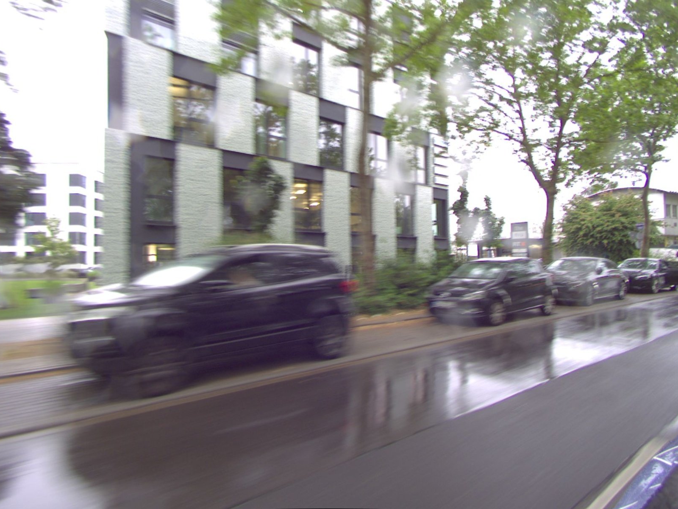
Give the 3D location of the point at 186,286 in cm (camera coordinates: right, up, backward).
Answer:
(-174, -36, -476)

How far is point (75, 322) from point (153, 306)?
0.76m

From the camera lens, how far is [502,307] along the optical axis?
9240mm

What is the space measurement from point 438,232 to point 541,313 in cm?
1960

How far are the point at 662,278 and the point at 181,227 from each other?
19.9 metres

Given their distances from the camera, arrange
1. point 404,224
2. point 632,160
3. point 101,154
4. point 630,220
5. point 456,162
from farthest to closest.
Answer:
point 630,220 → point 404,224 → point 632,160 → point 456,162 → point 101,154

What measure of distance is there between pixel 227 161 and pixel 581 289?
595 inches

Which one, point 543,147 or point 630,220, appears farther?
point 630,220

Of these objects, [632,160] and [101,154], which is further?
[632,160]

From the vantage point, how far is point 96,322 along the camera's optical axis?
4.32 meters

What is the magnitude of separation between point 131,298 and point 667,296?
59.7ft

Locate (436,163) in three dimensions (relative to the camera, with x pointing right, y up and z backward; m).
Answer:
(6.97, 6.24, -30.28)

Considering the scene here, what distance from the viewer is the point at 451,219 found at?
31.3 metres

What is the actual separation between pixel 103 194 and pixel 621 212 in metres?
43.7

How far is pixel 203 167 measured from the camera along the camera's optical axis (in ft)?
61.4

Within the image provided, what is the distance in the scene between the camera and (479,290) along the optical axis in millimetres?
9095

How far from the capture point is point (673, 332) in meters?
8.41

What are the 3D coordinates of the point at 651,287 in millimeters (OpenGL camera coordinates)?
(12445, -1277, -17058)

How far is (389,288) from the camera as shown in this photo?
38.5ft

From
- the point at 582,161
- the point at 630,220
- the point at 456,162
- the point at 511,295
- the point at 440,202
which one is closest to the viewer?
the point at 511,295

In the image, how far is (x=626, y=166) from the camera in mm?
23619

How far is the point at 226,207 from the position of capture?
22.2 metres

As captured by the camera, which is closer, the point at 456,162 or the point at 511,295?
the point at 511,295
